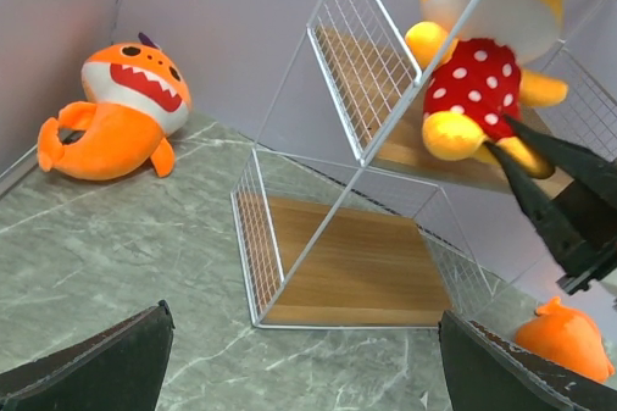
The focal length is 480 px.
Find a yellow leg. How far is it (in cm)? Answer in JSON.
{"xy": [454, 137], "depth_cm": 32.2}
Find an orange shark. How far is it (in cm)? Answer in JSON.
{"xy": [139, 104], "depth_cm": 52.9}
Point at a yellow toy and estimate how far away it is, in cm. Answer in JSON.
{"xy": [481, 83], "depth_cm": 33.3}
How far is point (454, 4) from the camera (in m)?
0.33
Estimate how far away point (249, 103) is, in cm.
67.2
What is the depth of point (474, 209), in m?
0.74
